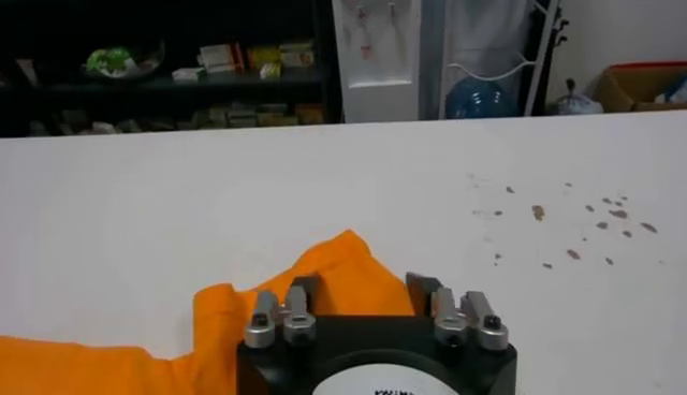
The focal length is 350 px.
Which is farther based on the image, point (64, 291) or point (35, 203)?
point (35, 203)

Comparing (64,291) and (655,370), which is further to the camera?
(64,291)

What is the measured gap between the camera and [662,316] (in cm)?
19.5

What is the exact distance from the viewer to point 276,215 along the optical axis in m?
0.294

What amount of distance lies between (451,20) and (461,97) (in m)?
0.313

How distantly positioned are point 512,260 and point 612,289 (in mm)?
57

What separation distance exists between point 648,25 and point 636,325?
5.972ft

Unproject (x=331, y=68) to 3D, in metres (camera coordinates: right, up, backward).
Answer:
(-0.072, 0.575, -1.544)

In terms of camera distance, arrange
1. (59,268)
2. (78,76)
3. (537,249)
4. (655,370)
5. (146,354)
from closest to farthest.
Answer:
(655,370)
(146,354)
(537,249)
(59,268)
(78,76)

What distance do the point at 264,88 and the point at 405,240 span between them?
5.226 ft

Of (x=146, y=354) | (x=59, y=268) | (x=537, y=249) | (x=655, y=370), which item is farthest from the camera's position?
(x=59, y=268)

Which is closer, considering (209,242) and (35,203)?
(209,242)

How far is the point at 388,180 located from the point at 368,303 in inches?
4.66

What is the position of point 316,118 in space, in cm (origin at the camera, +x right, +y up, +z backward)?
(-15.3, 39.1, -171.3)

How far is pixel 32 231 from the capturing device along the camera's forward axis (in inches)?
12.16

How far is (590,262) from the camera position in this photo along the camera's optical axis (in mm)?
227

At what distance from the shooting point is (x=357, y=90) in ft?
4.479

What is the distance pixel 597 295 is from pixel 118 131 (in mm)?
2119

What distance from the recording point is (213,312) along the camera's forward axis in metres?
0.201

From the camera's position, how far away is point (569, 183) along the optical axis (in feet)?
0.943

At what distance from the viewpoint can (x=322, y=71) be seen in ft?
4.781

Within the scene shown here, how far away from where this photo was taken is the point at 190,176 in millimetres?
353

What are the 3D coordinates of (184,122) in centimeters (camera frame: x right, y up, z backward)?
(-87.1, 40.5, -186.5)
